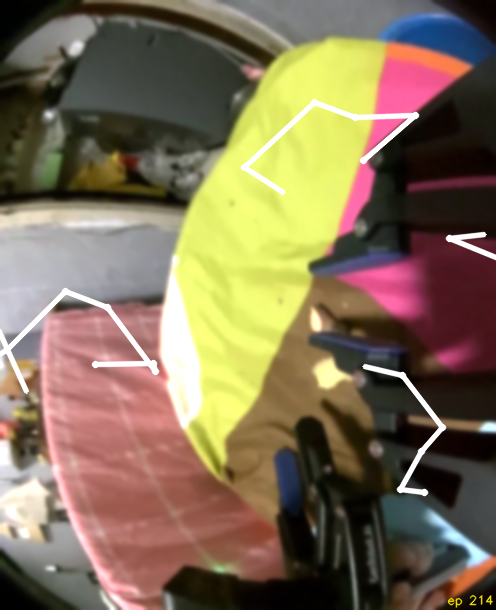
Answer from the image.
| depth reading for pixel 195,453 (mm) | 299 |
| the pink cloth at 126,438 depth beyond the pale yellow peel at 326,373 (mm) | 120 |
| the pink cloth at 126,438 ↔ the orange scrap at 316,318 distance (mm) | 320 |
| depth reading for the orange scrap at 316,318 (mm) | 149 |
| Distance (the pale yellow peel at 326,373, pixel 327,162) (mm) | 142 |
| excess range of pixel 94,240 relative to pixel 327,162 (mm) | 350 |
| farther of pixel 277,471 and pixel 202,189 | pixel 202,189 |
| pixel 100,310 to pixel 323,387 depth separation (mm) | 345 |
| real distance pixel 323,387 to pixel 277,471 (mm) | 82 |
